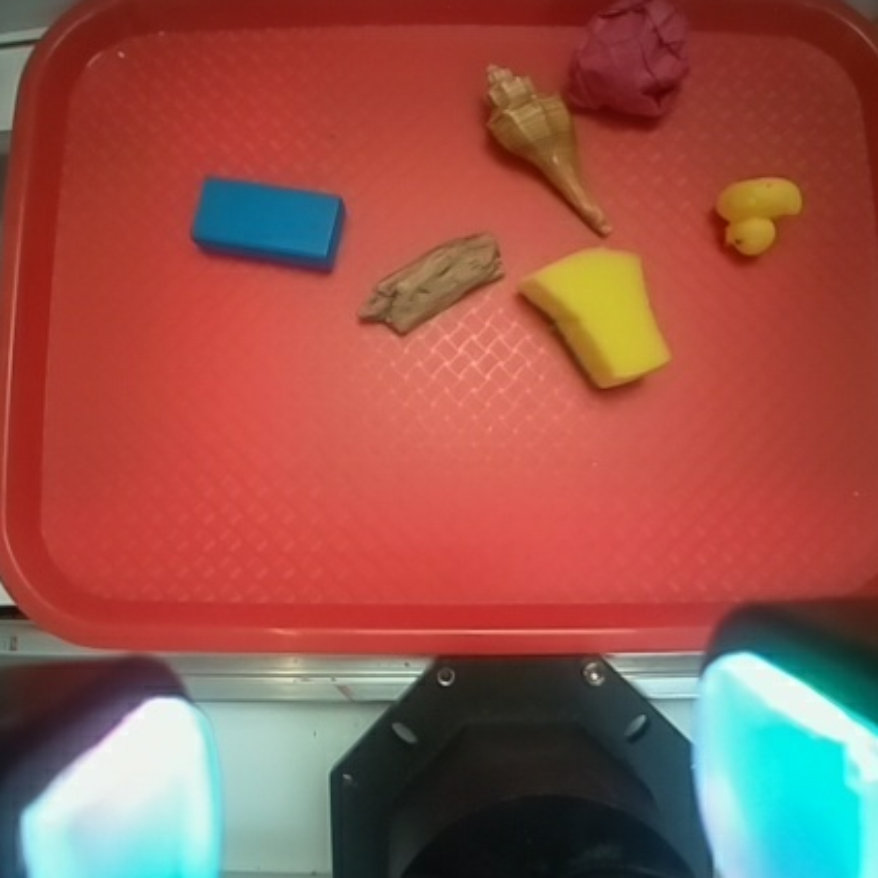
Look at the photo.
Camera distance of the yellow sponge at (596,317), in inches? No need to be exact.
The depth is 10 inches.
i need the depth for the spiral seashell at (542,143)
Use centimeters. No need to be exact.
28 centimeters, roughly.
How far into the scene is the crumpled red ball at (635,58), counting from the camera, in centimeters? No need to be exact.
Roughly 27 centimeters.
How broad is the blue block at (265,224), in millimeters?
My estimate is 32 millimeters.
